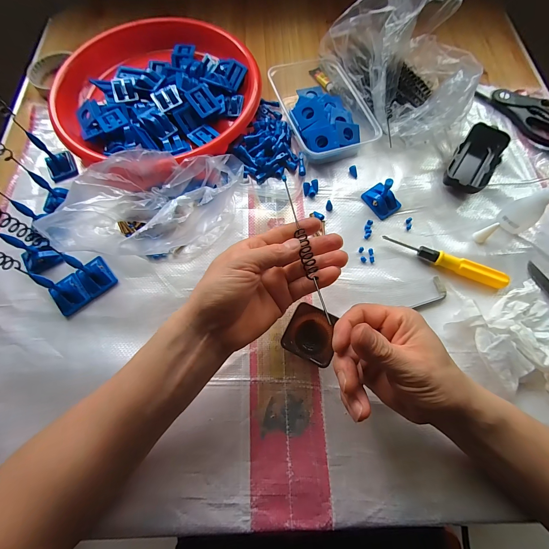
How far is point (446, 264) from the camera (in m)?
0.321
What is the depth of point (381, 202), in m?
0.333
